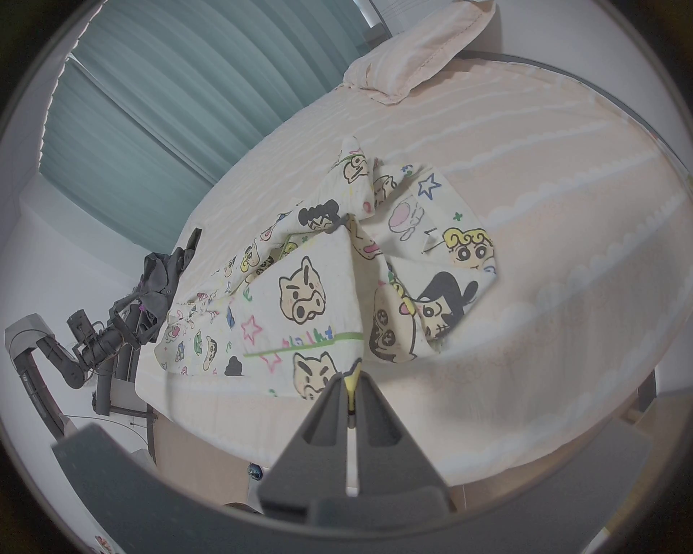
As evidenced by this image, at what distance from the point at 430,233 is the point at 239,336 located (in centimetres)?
19.6

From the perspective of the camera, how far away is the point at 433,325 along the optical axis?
10.0 cm

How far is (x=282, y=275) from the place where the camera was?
0.136 m

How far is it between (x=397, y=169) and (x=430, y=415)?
206 millimetres

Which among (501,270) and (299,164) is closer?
(501,270)

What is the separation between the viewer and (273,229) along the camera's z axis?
20.3 cm

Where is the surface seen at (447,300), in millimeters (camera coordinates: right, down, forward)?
(58, 13, 99)

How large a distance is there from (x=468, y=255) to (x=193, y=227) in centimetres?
119.2

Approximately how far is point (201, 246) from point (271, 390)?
587 mm

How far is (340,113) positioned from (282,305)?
1.850ft

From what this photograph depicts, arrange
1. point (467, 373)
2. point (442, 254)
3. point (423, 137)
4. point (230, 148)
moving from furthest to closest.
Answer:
point (230, 148)
point (423, 137)
point (442, 254)
point (467, 373)

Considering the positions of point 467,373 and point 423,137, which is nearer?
point 467,373

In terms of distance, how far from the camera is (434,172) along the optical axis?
0.149m

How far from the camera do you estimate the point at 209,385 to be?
204 millimetres

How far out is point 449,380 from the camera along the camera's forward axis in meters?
0.098

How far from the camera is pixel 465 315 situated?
0.356ft

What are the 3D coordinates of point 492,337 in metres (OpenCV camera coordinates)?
(0.091, 0.037, 0.095)

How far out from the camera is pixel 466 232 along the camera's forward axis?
0.122 metres

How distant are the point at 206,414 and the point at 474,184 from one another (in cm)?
43.1

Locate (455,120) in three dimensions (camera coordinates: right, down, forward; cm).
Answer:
(15.8, -22.7, 19.5)

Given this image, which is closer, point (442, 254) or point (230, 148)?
point (442, 254)

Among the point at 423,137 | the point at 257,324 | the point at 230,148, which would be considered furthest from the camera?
the point at 230,148

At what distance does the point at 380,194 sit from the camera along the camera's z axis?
17.4 cm
